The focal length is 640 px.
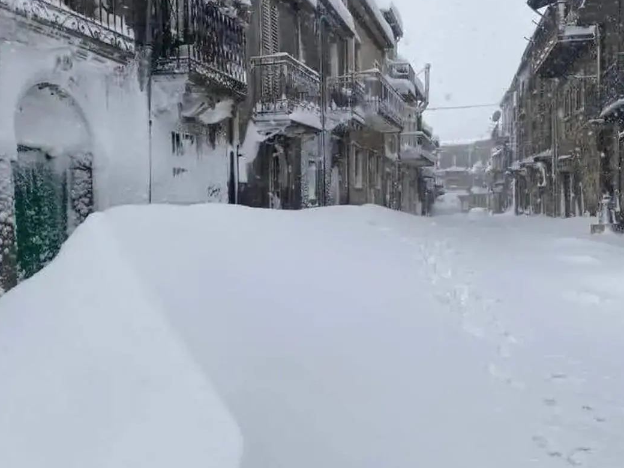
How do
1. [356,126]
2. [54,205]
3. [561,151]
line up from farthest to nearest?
1. [561,151]
2. [356,126]
3. [54,205]

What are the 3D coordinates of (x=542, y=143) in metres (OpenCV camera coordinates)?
(11.64, -4.58, 32.18)

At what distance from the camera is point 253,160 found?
13924mm

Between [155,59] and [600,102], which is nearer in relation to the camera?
[155,59]

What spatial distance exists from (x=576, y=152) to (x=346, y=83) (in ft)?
33.2

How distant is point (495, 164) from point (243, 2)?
172ft

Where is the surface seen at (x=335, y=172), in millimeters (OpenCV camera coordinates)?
(758, -2035, 20988)

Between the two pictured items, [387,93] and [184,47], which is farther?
[387,93]

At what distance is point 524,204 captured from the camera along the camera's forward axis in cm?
4193

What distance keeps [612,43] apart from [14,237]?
55.6 ft

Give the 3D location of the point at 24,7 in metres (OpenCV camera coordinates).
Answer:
(-2.85, -2.26, 6.33)

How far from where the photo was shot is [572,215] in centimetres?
2576

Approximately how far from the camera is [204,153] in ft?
37.9

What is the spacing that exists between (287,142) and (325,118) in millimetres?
3122

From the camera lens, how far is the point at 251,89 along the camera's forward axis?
1369 centimetres

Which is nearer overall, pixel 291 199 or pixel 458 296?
pixel 458 296

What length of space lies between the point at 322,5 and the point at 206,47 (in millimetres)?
9386

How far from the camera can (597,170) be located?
806 inches

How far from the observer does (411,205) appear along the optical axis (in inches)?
1557

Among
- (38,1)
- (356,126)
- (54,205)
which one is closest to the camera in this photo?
(38,1)

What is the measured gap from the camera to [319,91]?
17571 millimetres

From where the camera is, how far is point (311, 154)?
61.1ft

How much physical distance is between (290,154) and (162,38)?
24.0 feet
